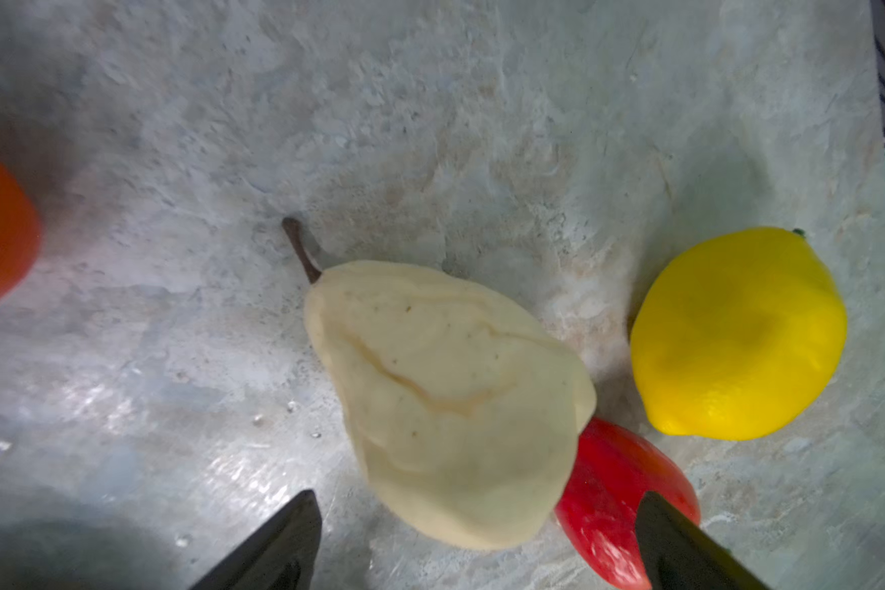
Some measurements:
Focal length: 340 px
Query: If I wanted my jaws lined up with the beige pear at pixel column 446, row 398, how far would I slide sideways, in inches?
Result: Left: 0.3 in.
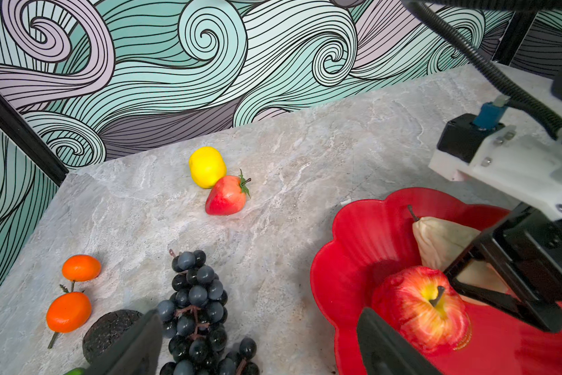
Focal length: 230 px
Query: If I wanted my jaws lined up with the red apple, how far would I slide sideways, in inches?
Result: Right: 5.3 in.
